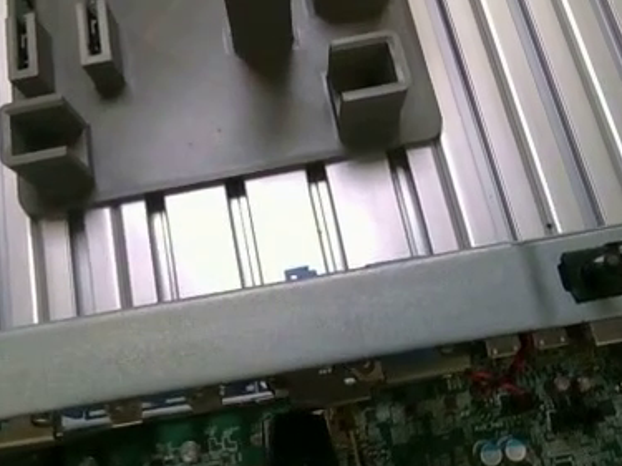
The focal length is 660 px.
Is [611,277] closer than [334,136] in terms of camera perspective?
Yes

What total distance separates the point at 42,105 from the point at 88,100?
1.66 inches

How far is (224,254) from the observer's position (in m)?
0.301

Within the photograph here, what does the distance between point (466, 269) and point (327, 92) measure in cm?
20.4

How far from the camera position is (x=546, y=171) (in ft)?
1.033

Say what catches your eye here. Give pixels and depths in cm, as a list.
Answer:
- grey holder [218, 100]: 31.4 cm

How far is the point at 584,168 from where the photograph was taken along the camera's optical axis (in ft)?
1.037

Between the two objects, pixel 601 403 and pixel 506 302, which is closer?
pixel 506 302

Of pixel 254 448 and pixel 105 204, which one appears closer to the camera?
pixel 254 448

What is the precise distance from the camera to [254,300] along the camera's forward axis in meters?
0.125

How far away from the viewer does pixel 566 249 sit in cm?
13.0

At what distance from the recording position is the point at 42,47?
302 mm

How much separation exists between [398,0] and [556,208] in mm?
128

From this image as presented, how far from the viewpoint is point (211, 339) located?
12.4cm

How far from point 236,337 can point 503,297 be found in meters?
0.050

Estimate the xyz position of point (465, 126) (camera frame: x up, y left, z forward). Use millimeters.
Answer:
(51, -74, 320)

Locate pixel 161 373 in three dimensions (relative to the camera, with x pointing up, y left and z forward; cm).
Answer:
(-2.6, 2.8, 12.2)

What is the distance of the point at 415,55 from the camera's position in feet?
1.063
